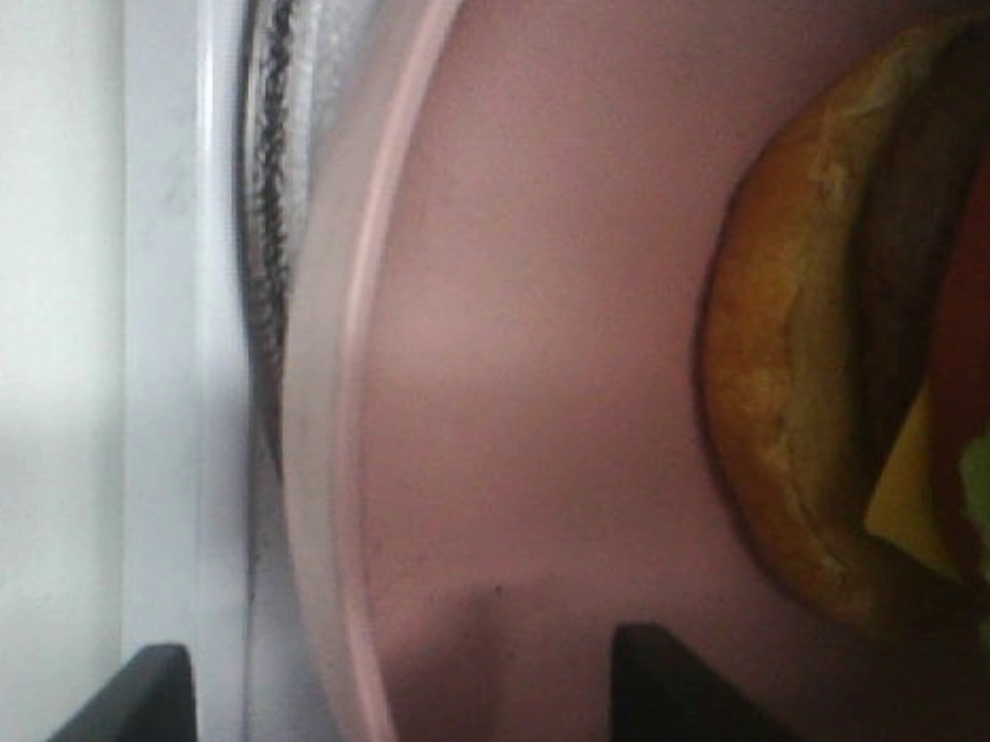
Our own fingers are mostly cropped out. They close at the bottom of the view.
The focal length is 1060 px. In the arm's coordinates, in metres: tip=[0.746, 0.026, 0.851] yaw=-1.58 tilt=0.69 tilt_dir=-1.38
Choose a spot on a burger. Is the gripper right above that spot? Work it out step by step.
Burger: pixel (882, 343)
Spot straight below the gripper: (211, 598)
Error right in the picture ≈ 0.096 m
Error up in the picture ≈ 0.034 m
Picture right, in the arm's axes = (cos(yaw), sin(yaw)) = (cos(-1.58), sin(-1.58)) = (-0.009, -1.000)
Picture up, in the arm's axes = (-sin(yaw), cos(yaw)) = (1.000, -0.009)
Move = error right · picture right + error up · picture up = 0.096 · (-0.009, -1.000) + 0.034 · (1.000, -0.009) = (0.033, -0.096) m
Goal = tip + move = (0.746, 0.026) + (0.033, -0.096) = (0.779, -0.070) m
Length of the move = √(0.033² + (-0.096)²) = 0.102 m
Lined up (within 0.02 m)? 0.102 ≥ 0.02, so no
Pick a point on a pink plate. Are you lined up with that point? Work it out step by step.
Pink plate: pixel (542, 385)
Spot straight below the gripper: (211, 598)
Error right in the picture ≈ 0.053 m
Error up in the picture ≈ 0.026 m
Picture right, in the arm's axes = (cos(yaw), sin(yaw)) = (cos(-1.58), sin(-1.58)) = (-0.009, -1.000)
Picture up, in the arm's axes = (-sin(yaw), cos(yaw)) = (1.000, -0.009)
Move = error right · picture right + error up · picture up = 0.053 · (-0.009, -1.000) + 0.026 · (1.000, -0.009) = (0.026, -0.053) m
Goal = tip + move = (0.746, 0.026) + (0.026, -0.053) = (0.772, -0.027) m
Length of the move = √(0.026² + (-0.053)²) = 0.059 m
Lined up (within 0.02 m)? 0.059 ≥ 0.02, so no
